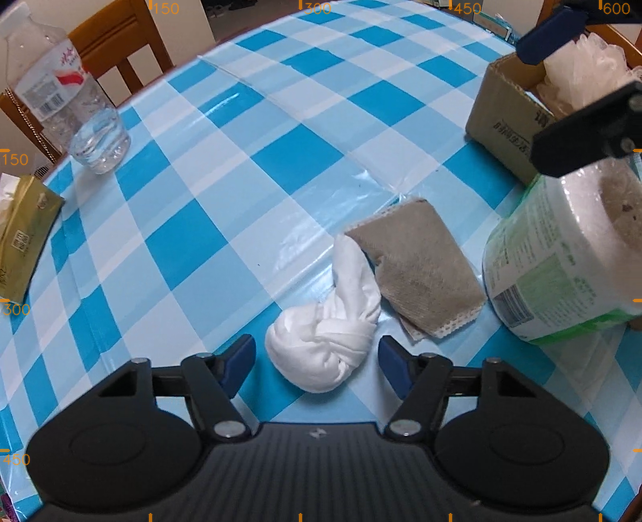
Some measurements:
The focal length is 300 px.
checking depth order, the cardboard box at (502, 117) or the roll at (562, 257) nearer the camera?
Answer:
The roll
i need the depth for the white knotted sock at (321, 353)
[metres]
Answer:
About 0.135 m
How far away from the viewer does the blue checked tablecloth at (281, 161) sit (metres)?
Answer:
About 0.228 m
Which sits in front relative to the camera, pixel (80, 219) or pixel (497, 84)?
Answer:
Pixel (497, 84)
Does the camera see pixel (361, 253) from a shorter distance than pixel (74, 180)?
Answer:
Yes
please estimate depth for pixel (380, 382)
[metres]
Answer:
About 0.165 m
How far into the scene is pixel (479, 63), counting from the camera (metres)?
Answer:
About 0.272 m
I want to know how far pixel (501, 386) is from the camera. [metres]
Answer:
About 0.076 m
